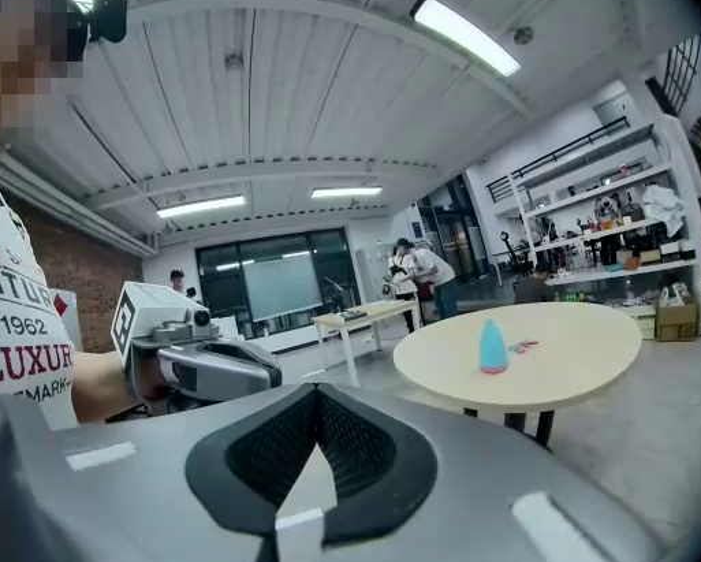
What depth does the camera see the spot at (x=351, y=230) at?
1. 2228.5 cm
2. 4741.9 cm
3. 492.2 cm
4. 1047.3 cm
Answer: 3
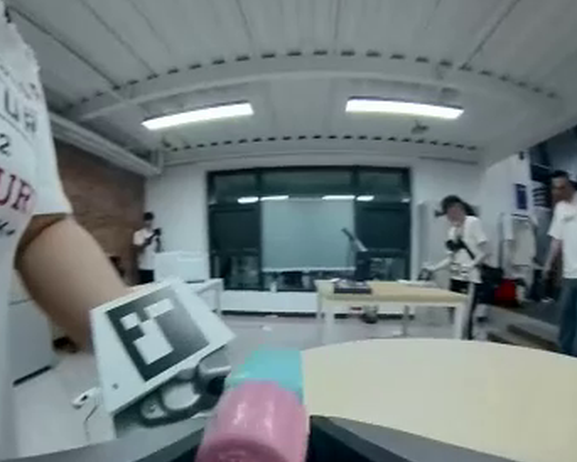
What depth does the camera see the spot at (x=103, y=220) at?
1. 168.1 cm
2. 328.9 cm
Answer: 2
